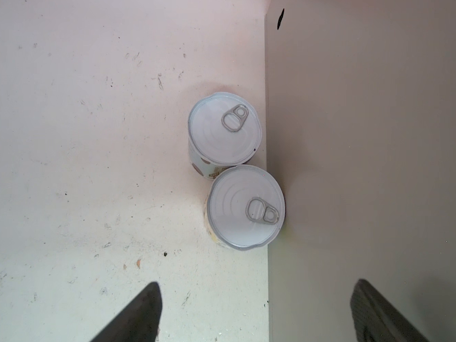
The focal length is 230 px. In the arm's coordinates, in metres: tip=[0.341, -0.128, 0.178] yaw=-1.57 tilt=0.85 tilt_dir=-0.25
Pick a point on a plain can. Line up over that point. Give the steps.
Plain can: at (224, 128)
Spot straight below the gripper: (209, 272)
Gap right in the image: about -0.001 m
Gap up in the image: about 0.127 m
Image right, in the arm's axes = (cos(yaw), sin(yaw)) = (cos(-1.57), sin(-1.57)) = (0.001, -1.000)
Image up, in the arm's axes = (-sin(yaw), cos(yaw)) = (1.000, 0.001)
Move = gap right * image right + gap up * image up = -0.001 * (0.001, -1.000) + 0.127 * (1.000, 0.001) = (0.127, 0.001) m
New position = tip + move = (0.341, -0.128) + (0.127, 0.001) = (0.468, -0.127) m
Length of the move = sqrt(0.127^2 + 0.001^2) = 0.127 m
Lined up before the move (within 0.02 m)? 0.127 >= 0.02, so no
